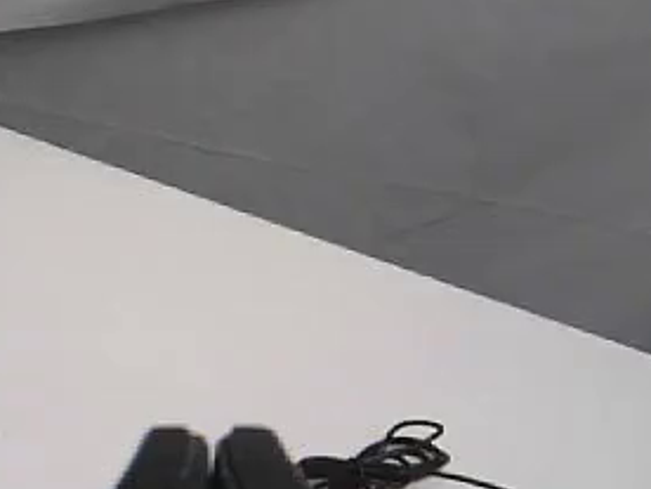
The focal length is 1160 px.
The 3D distance between point (635, 320) and point (74, 329) comes to 74 centimetres.
Point (69, 407) lies at roughly 53 centimetres from the camera.
From the viewpoint of this photo, point (152, 468) is 10 centimetres away.
In the depth comparison of point (74, 329) and point (395, 69), the closer one is point (74, 329).
